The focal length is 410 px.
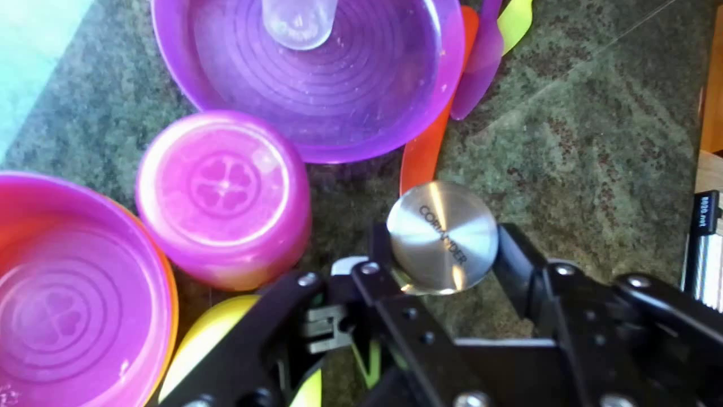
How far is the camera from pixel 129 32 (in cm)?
24.2

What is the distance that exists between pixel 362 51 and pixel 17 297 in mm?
227

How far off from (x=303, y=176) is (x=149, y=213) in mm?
52

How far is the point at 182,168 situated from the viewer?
13.8cm

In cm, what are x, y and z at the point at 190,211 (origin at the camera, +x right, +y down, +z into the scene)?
(-5.7, 0.2, 13.7)

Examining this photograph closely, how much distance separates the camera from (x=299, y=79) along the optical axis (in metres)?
0.256

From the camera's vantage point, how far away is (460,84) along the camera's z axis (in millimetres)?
283

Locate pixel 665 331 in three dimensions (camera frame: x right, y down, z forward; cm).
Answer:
(7.7, 3.3, 10.7)

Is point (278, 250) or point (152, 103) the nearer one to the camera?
point (278, 250)

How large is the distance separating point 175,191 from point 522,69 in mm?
259

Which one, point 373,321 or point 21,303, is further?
point 21,303

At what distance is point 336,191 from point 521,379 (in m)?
0.181

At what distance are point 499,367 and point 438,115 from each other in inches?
8.19

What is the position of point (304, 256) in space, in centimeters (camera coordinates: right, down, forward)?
(-3.5, 3.0, 24.3)

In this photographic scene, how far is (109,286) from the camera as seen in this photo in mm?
201

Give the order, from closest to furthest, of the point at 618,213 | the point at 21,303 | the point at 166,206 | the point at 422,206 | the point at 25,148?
the point at 166,206, the point at 422,206, the point at 21,303, the point at 25,148, the point at 618,213

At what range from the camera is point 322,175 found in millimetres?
254

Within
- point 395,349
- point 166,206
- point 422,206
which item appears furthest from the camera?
point 422,206

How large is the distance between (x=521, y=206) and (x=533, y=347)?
0.656 ft

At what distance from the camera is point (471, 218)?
162mm

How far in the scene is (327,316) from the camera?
0.116m

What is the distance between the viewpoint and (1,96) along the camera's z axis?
0.726 feet

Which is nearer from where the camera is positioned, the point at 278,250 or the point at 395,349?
the point at 395,349
